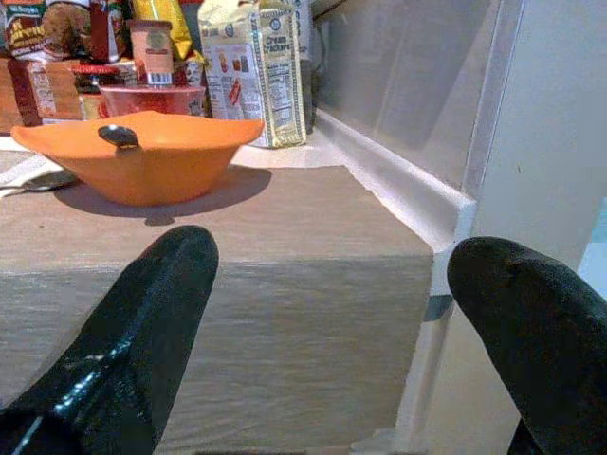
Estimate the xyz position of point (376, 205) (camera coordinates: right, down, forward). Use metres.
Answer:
(0.064, -0.017, 0.340)

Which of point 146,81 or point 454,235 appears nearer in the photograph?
point 454,235

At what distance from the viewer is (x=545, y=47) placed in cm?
21.6

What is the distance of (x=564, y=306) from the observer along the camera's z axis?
0.066 metres

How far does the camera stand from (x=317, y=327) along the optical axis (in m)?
0.269

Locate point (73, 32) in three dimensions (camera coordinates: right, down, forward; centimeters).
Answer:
(-34.0, -28.3, 56.3)

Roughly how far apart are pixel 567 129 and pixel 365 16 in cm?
30.3

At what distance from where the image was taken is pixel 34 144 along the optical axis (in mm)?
285

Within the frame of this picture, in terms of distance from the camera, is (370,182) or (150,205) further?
(370,182)

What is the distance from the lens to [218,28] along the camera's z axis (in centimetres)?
53.0

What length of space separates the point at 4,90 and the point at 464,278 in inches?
28.62

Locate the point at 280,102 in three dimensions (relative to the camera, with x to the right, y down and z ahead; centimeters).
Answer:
(-3.4, -17.7, 55.8)

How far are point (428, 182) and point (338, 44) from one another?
388mm

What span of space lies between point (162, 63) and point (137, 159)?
310 millimetres

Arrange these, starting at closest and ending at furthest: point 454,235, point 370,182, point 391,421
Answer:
point 454,235 < point 391,421 < point 370,182

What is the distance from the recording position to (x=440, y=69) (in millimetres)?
288

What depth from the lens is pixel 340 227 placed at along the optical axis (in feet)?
0.966

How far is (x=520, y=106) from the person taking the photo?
227 mm

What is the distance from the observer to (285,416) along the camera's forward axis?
31.4 centimetres

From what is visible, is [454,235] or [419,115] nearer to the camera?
[454,235]

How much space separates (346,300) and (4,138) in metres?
0.617

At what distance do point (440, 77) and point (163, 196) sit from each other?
0.238 m

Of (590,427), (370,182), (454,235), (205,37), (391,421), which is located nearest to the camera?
(590,427)
